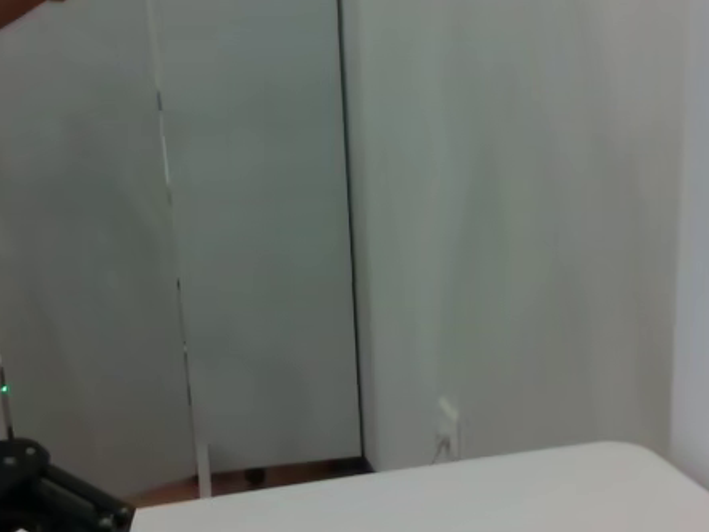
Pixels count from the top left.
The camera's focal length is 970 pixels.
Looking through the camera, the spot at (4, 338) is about 185.1 centimetres away.
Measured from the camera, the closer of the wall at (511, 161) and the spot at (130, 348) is the wall at (511, 161).
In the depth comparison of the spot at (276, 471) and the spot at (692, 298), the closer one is the spot at (692, 298).
